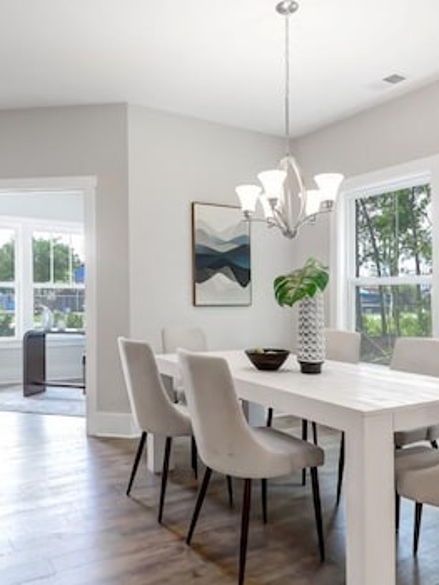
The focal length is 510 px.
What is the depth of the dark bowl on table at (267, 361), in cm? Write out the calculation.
Edge pixels: (245, 353), (290, 353)
Physical span ≈ 22.8 cm
Span in pixels = 290 − 245 = 45 px
Distance from the camera = focal length × physical span / span in pixels = 510 × 22.8 / 45 = 258.4 cm
